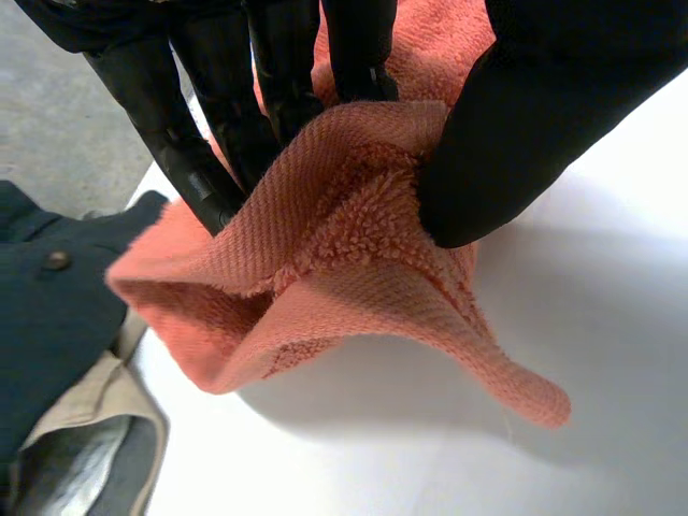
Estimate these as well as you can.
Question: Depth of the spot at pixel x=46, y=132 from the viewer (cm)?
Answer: It's about 46.9 centimeters away.

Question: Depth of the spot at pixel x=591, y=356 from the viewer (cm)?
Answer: It's about 11.8 centimeters away.

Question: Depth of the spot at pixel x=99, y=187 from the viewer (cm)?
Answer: It's about 51.8 centimeters away.

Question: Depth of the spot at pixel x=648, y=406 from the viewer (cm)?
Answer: It's about 10.6 centimeters away.

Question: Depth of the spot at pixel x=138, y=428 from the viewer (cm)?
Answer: It's about 23.6 centimeters away.

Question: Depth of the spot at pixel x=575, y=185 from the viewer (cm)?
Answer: It's about 14.6 centimeters away.

